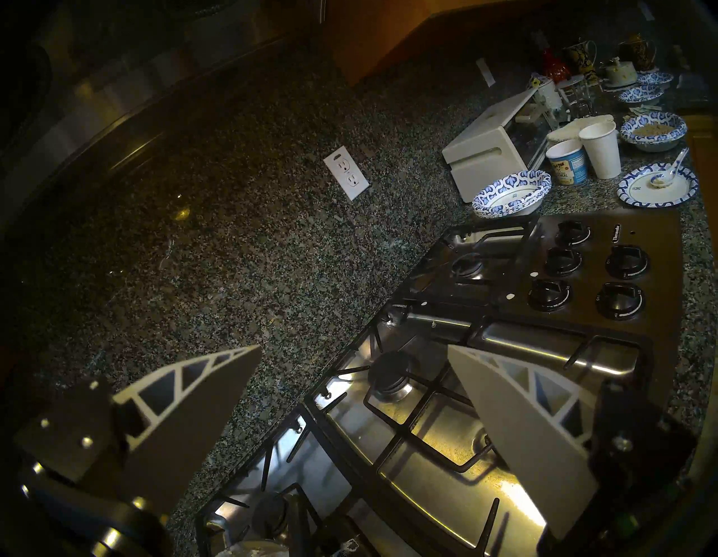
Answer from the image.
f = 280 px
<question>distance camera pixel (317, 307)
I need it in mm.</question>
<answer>Its depth is about 605 millimetres.</answer>
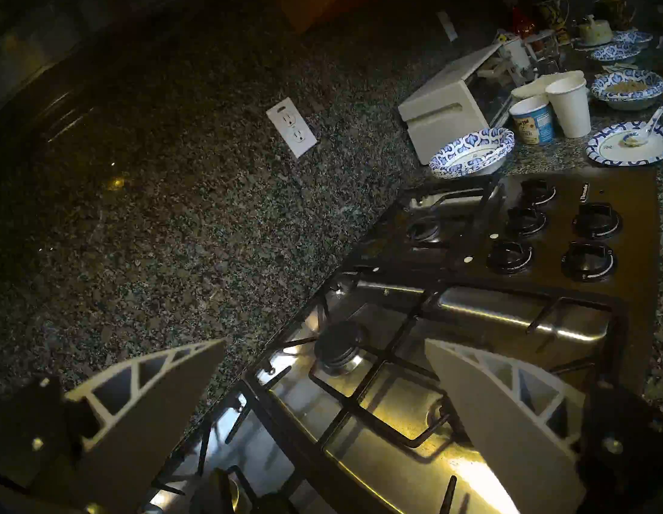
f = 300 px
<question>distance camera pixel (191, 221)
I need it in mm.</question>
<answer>Its depth is about 505 millimetres.</answer>
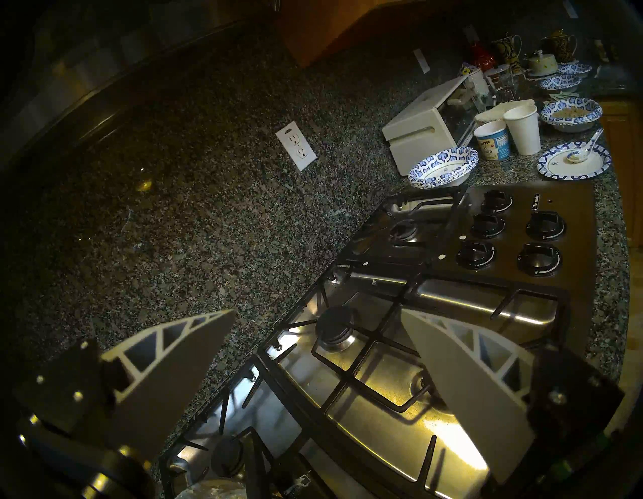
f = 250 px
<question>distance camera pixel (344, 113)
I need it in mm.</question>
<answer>Its depth is about 707 millimetres.</answer>
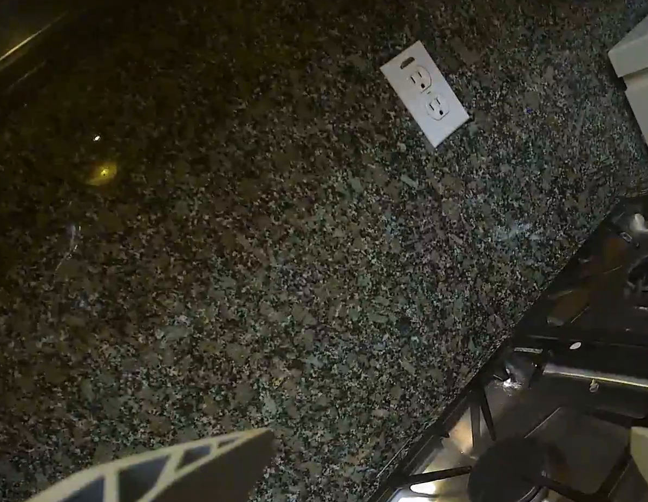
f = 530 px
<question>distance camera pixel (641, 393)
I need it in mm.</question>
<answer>Its depth is about 394 millimetres.</answer>
